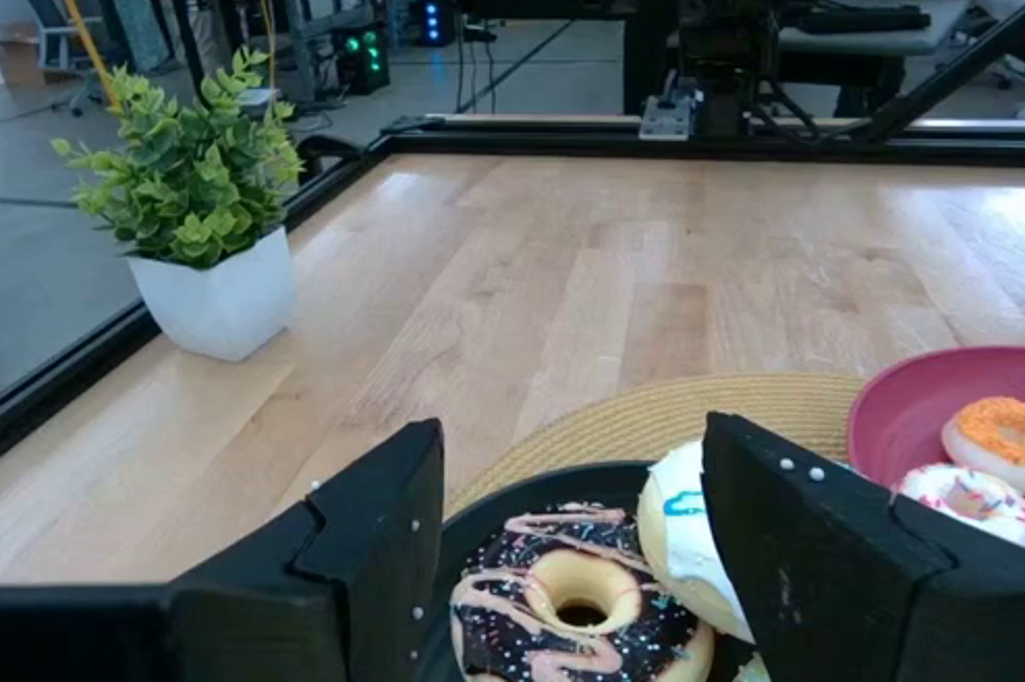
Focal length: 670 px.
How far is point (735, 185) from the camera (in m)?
0.635
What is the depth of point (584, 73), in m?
3.551
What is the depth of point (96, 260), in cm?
251.9
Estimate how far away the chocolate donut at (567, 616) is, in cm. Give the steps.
Physical span ≈ 6.9 cm
Opposite edges: (453, 592), (665, 592)
Span in pixels = 665 - 453 = 212 px
Depth = focal length * physical span / span in pixels = 670 * 6.9 / 212 = 21.8 cm
